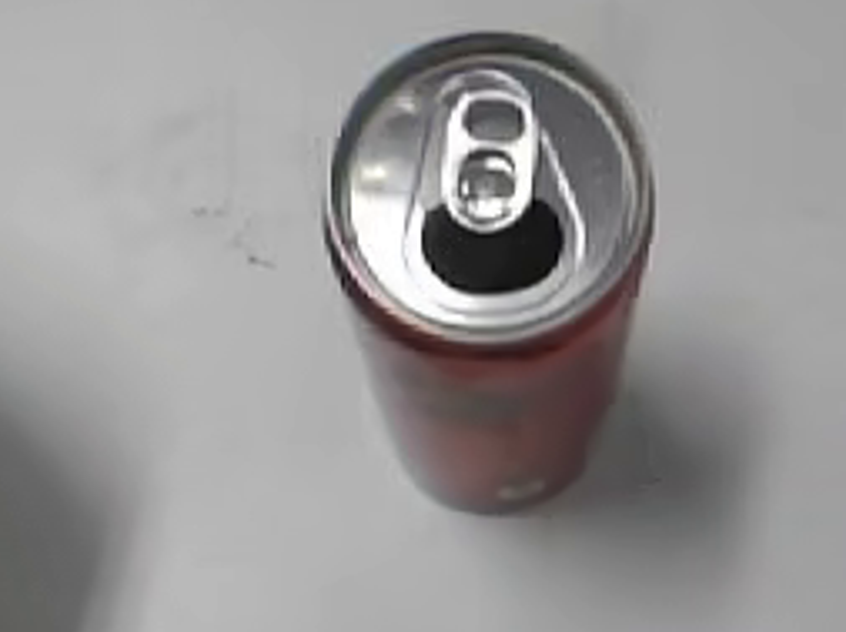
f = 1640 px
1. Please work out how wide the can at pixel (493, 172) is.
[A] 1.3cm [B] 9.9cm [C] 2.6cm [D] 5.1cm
[D] 5.1cm
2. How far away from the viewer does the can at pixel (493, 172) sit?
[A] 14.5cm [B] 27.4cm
[B] 27.4cm
